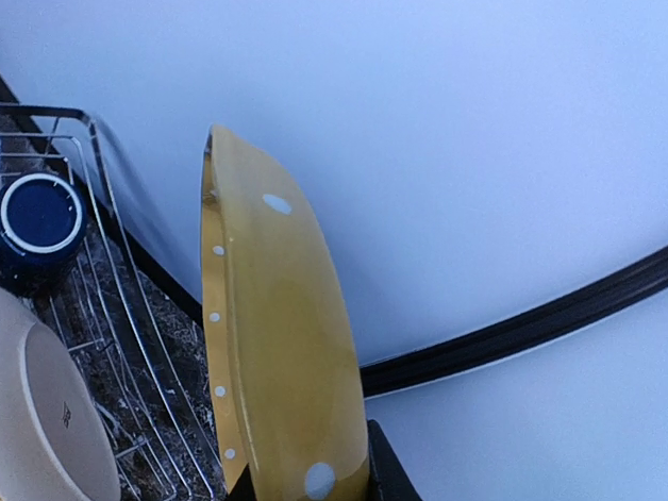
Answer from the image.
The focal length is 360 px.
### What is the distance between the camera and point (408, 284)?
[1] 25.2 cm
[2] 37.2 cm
[2] 37.2 cm

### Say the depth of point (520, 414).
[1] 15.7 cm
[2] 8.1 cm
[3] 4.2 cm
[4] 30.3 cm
[4] 30.3 cm

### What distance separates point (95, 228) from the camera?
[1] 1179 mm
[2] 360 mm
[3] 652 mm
[2] 360 mm

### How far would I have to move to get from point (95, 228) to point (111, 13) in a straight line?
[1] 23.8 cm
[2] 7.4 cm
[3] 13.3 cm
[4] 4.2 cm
[1] 23.8 cm

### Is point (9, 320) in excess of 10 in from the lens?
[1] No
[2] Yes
[1] No

